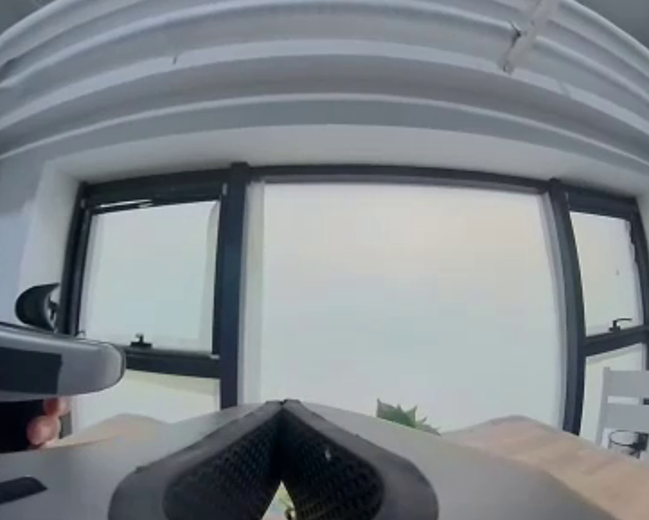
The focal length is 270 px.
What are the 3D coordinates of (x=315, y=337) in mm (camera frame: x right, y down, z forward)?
(-33, 326, 1117)

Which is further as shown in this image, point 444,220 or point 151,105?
point 444,220

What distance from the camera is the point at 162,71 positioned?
32.61 inches

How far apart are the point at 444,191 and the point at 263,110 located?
3.021ft

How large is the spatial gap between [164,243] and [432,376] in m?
1.358

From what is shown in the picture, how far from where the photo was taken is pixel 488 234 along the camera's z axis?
4.178 ft

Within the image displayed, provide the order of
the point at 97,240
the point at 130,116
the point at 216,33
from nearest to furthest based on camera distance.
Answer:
the point at 216,33, the point at 130,116, the point at 97,240

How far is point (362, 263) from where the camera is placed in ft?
3.926

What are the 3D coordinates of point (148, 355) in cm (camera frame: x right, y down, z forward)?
(-76.6, 42.1, 99.3)

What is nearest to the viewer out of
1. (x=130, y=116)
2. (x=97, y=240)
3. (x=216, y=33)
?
(x=216, y=33)

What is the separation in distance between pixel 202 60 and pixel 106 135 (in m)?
0.545

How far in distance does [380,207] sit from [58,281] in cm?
162.8

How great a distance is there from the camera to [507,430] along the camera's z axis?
2.198 ft

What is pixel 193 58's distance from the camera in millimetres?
792

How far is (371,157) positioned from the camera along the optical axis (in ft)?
3.868

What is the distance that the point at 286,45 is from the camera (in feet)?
2.640

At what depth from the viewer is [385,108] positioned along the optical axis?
991 millimetres

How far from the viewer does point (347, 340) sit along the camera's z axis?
112.1 centimetres

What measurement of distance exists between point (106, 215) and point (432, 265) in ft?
5.378

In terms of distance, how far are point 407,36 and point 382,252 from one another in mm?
842

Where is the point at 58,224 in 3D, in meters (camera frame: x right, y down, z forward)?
(-1.300, -0.199, 0.959)

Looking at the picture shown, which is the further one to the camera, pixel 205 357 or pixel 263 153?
pixel 263 153

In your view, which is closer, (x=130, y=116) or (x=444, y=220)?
(x=130, y=116)
